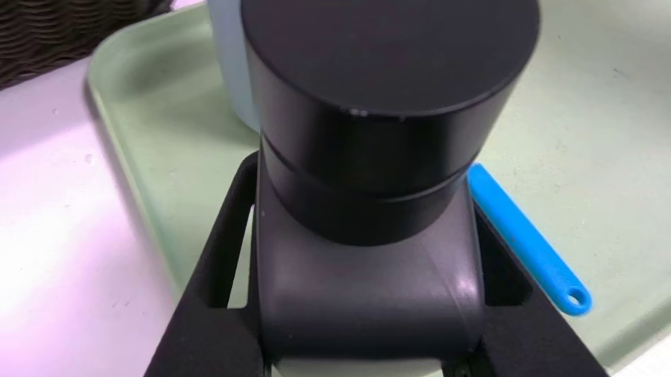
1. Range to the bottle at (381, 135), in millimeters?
48 mm.
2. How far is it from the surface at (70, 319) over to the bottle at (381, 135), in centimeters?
19.2 cm.
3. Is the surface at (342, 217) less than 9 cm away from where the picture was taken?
Yep.
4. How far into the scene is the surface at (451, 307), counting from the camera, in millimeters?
73 mm.
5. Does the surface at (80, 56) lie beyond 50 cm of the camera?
Nope.
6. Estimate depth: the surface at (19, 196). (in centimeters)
21.2 cm.
